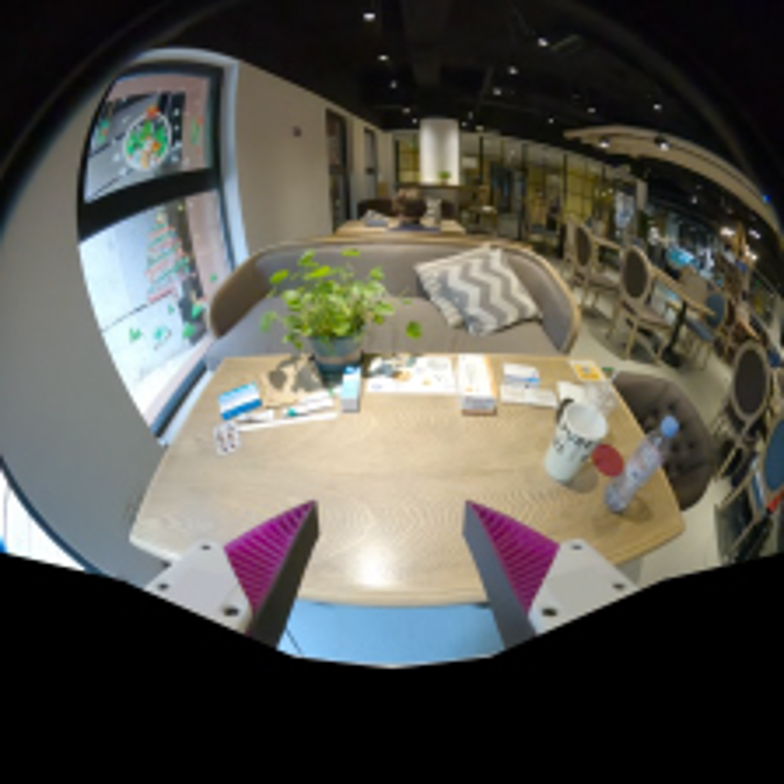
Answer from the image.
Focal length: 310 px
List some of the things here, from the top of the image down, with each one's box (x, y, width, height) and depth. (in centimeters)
- gray sofa: [206, 238, 375, 133]; 144.4 cm
- zigzag patterned pillow: [413, 242, 77, 87]; 147.9 cm
- zigzag patterned pillow: [438, 248, 101, 88]; 134.7 cm
- green potted plant: [259, 252, 137, 122]; 64.5 cm
- small white box: [458, 354, 39, 62]; 68.3 cm
- white paper sheet: [364, 357, 94, 39]; 76.0 cm
- blue and white box: [504, 364, 35, 24]; 72.1 cm
- blue and white box: [340, 368, 20, 45]; 67.5 cm
- blue and white box: [217, 385, 45, 35]; 66.3 cm
- white cup: [546, 399, 63, 84]; 49.4 cm
- pill blister pack: [214, 420, 28, 35]; 60.6 cm
- red round lid: [592, 444, 31, 32]; 52.9 cm

